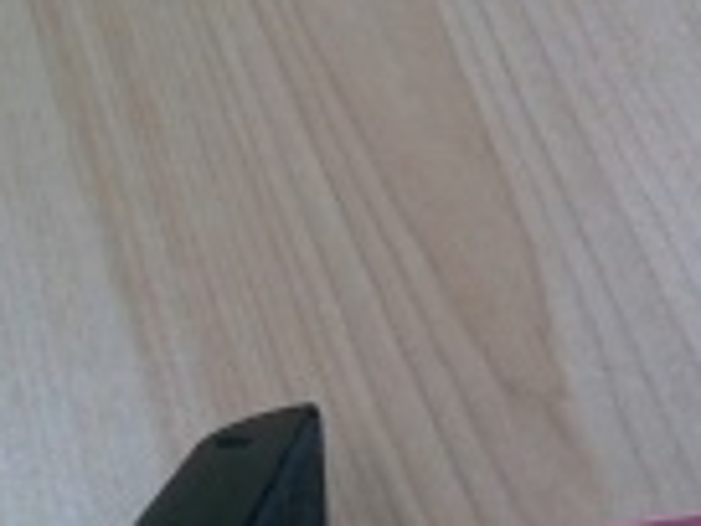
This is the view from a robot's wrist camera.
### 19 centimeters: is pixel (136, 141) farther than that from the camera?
no

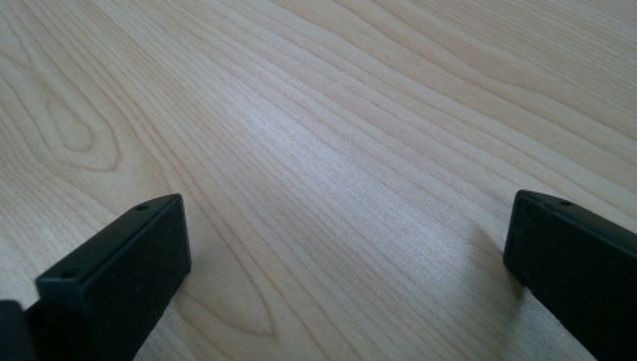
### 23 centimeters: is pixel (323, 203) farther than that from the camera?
no

